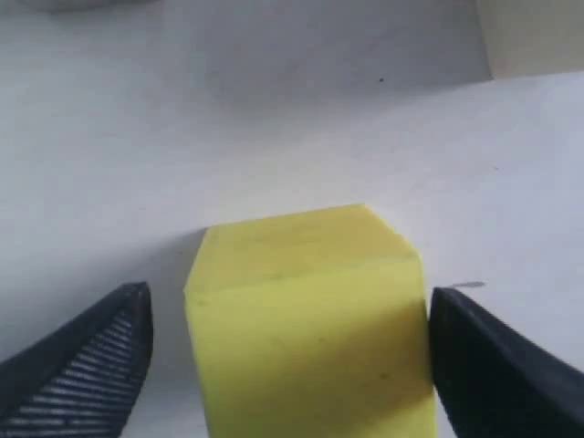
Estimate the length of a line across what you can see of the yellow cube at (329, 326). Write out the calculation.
Physical span ≈ 5.7 cm
Opposite edges: (192, 339), (425, 318)
Span in pixels = √((425 − 192)² + (339 − 318)²) = 234 px
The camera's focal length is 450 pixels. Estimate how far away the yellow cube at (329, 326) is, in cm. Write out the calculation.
Distance = focal length × physical span ÷ span in pixels = 450 × 5.7 ÷ 234 = 11.0 cm
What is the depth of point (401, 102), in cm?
16.4
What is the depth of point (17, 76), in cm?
15.4
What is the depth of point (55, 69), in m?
0.155
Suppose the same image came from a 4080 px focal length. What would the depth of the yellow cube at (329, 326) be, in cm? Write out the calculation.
Distance = focal length × physical span ÷ span in pixels = 4080 × 5.7 ÷ 234 = 99.4 cm
